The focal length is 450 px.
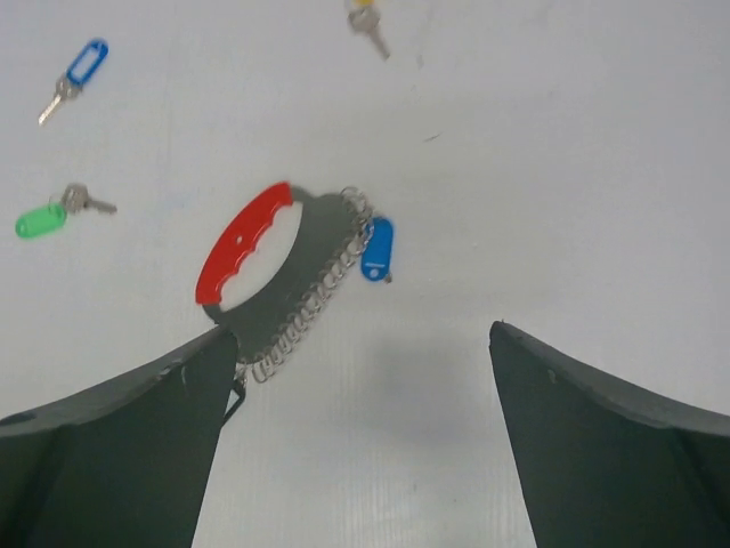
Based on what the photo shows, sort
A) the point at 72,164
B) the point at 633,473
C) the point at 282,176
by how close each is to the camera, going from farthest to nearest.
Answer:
the point at 72,164 > the point at 282,176 > the point at 633,473

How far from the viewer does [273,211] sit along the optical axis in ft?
1.148

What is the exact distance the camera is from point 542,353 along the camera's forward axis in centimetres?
11.3

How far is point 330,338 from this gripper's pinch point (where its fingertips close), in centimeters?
18.3

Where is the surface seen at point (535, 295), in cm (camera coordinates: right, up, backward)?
(12.0, -1.1, -31.4)

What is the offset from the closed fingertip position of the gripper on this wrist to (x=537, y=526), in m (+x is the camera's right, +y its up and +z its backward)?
(0.044, -0.044, 0.039)

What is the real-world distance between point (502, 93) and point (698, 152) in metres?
0.144

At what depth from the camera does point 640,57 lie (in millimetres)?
330

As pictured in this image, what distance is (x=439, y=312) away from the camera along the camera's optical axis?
32.1cm

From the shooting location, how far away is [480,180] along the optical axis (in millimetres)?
332

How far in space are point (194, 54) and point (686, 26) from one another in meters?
0.392

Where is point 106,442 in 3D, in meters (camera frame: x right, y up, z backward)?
(-0.044, -0.028, -0.075)

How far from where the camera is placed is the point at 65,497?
6.5 cm

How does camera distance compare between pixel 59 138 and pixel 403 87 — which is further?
pixel 59 138

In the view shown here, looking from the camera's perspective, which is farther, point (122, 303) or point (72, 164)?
point (72, 164)

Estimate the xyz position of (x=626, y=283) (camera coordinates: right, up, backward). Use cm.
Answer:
(18.1, -0.3, -30.6)

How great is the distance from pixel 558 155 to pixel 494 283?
10.7 centimetres

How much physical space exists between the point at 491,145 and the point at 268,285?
20.0 cm

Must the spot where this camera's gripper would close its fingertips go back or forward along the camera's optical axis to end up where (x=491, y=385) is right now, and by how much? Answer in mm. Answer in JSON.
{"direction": "forward", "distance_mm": 159}

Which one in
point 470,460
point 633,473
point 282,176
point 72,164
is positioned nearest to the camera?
point 633,473

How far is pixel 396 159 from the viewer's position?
344 millimetres

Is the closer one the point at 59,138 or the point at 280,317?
the point at 280,317

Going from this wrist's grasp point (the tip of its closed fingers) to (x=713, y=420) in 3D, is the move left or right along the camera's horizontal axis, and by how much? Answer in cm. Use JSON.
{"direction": "right", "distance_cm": 5.8}

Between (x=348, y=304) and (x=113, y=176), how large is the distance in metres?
0.234

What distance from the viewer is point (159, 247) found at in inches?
14.19

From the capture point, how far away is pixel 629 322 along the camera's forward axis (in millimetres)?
302

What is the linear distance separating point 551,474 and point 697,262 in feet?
0.912
